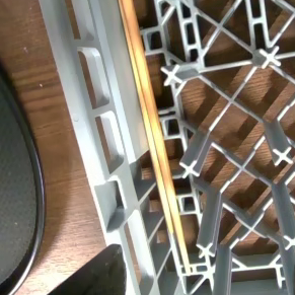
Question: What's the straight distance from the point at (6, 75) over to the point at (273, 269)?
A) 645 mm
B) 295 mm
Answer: B

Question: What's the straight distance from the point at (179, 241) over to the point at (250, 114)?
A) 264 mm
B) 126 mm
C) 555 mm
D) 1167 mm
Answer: B

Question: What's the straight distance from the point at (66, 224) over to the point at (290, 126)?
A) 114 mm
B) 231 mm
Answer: B

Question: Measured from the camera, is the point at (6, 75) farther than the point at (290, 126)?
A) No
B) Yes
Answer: B

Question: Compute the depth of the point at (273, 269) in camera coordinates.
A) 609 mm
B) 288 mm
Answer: B

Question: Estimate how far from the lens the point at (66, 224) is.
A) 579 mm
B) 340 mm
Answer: B

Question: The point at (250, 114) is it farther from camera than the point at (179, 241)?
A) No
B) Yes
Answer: A

